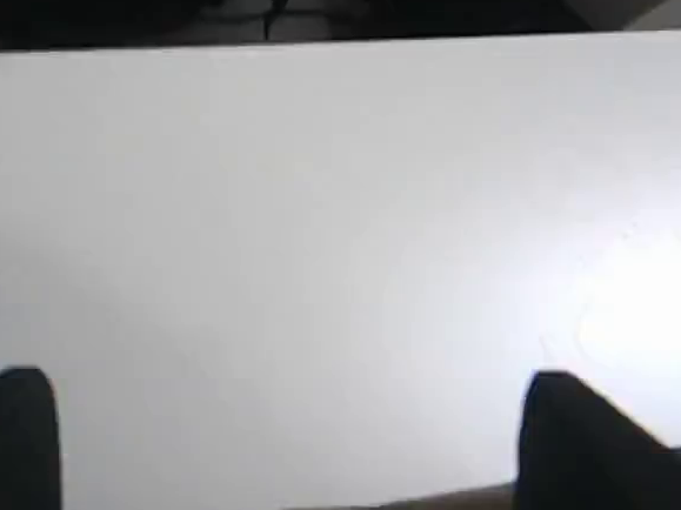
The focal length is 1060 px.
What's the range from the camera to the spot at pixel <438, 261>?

418 mm.

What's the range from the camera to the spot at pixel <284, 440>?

363 mm.

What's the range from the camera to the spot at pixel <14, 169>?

348 mm.

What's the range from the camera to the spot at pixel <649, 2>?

1371 mm.

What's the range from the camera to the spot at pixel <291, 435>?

365 mm.

